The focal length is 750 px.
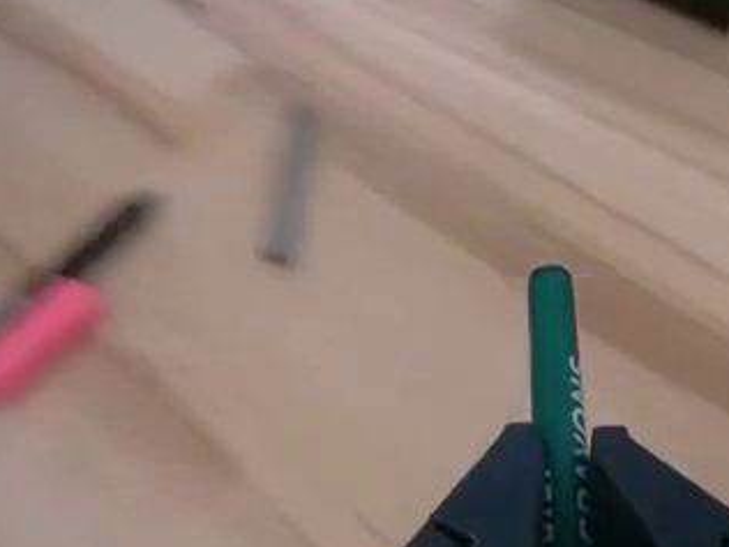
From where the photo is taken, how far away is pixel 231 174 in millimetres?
331

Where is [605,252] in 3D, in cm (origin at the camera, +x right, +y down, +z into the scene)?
(9.0, -0.8, 27.0)

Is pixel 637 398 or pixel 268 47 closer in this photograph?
pixel 637 398

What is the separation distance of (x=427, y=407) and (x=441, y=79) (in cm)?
16.6

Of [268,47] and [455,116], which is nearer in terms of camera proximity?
[455,116]

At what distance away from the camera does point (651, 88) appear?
31.8cm

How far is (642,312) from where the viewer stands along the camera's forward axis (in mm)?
251

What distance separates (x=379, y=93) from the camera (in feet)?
1.139

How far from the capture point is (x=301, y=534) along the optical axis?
0.747 ft

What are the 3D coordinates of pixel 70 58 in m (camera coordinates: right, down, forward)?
(-0.139, -0.103, 0.402)

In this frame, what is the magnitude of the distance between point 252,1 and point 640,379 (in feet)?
0.932

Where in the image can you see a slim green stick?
[557,462]

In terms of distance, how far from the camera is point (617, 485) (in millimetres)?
81

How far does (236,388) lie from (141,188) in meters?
0.113

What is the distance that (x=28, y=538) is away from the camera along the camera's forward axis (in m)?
0.246

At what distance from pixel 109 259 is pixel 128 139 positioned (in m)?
0.069

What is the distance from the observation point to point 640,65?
1.079 feet

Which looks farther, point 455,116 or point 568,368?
point 455,116
